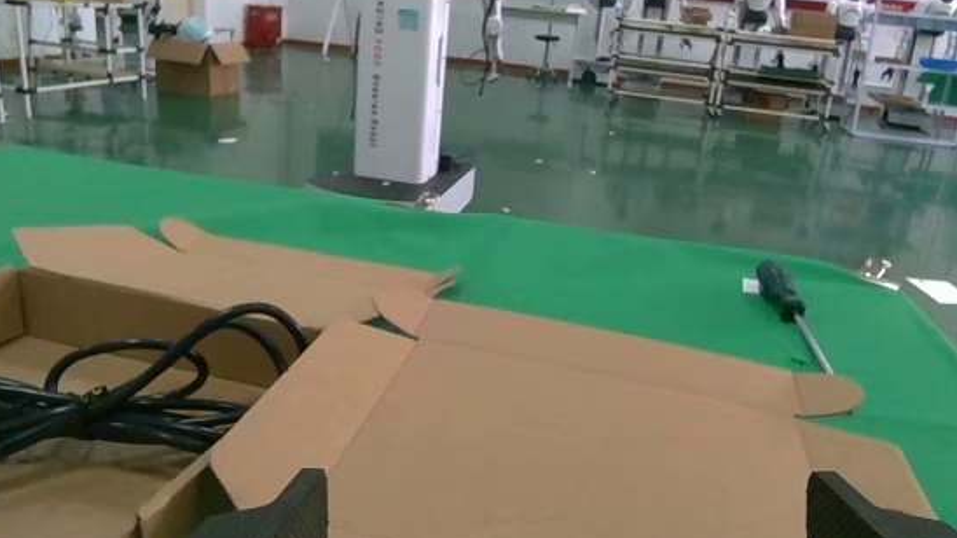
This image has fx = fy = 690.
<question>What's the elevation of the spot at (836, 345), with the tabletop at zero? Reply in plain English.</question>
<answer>It's 0.0 centimetres up.</answer>
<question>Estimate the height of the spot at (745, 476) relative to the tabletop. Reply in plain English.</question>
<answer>Its height is 5.0 centimetres.</answer>
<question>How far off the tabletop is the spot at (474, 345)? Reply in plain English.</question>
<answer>It's 5.4 centimetres up.</answer>
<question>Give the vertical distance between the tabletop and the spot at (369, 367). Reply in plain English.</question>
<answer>It's 5.7 centimetres up.</answer>
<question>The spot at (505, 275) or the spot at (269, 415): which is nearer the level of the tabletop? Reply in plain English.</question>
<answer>The spot at (505, 275) is lower.</answer>
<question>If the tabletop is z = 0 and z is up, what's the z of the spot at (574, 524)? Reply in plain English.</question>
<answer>Its height is 4.8 centimetres.</answer>
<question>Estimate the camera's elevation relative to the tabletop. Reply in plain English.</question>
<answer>It's 27.2 centimetres up.</answer>
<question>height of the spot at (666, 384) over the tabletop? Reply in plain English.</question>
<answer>It's 5.3 centimetres up.</answer>
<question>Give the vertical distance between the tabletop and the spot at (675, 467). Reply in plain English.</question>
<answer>It's 5.0 centimetres up.</answer>
